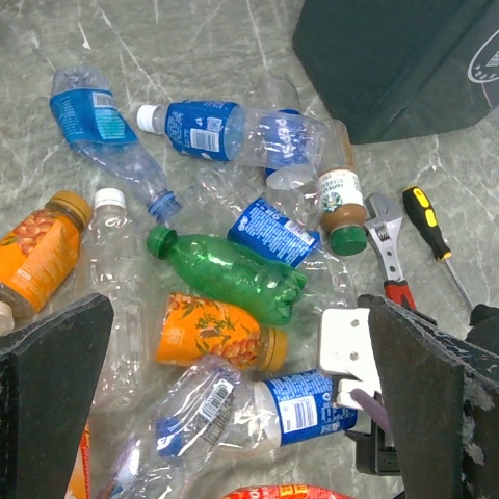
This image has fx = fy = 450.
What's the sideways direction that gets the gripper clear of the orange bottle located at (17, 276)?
right

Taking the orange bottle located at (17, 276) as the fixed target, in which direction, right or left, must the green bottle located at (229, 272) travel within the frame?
left

